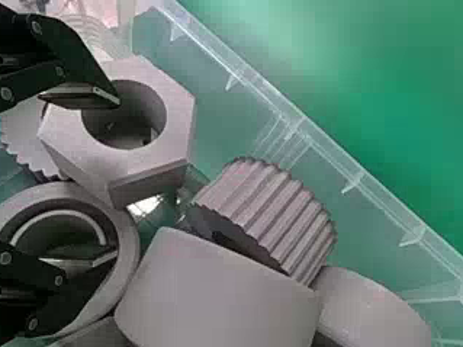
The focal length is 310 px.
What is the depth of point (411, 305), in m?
0.223
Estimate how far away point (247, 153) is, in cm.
22.8
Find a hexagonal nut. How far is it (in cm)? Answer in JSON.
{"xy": [125, 164], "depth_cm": 18.0}
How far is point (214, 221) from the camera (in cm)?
20.4
